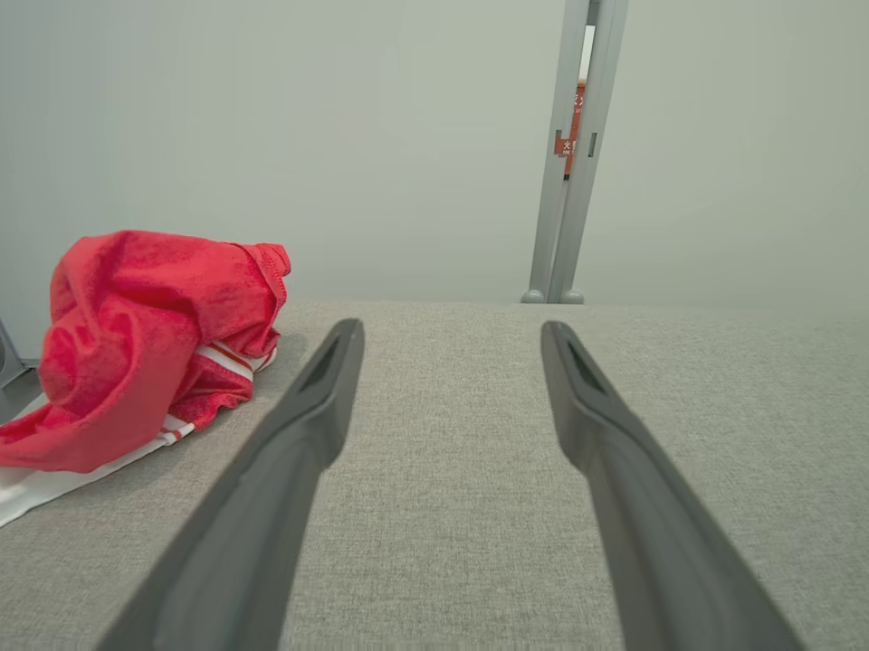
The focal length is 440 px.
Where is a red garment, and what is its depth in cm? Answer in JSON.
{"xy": [159, 295], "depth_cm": 25.6}
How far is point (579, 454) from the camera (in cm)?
8.0
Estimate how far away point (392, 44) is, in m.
0.585
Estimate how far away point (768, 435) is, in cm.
28.1
